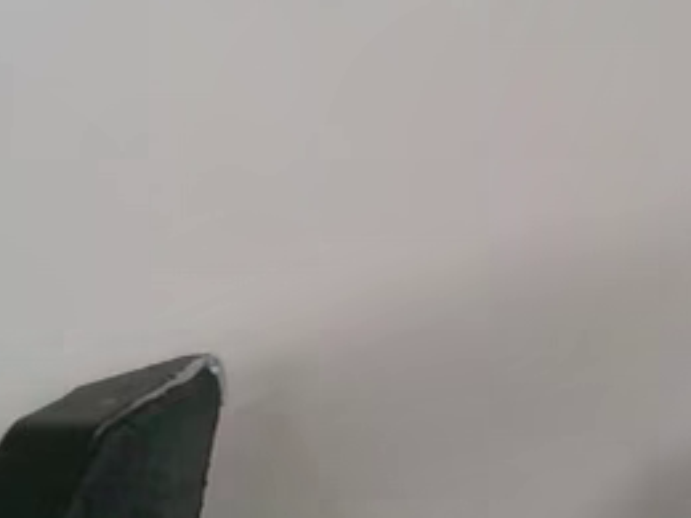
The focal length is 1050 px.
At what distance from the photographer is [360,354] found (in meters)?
0.13

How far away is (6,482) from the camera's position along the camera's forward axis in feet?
0.23

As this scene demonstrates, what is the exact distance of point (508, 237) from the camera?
0.472ft

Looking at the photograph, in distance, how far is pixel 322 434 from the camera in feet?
0.41

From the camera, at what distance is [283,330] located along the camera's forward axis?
130 mm

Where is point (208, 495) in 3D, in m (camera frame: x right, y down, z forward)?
(-0.015, 0.026, 0.117)

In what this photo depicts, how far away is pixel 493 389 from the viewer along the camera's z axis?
0.13 metres

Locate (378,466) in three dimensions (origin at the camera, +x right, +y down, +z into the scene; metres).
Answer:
(0.004, 0.024, 0.124)

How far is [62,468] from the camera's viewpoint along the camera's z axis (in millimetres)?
72

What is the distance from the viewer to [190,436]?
0.09 metres

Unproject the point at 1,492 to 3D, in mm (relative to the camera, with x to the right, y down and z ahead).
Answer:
(-22, 15, 71)

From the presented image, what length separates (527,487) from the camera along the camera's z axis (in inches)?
4.97
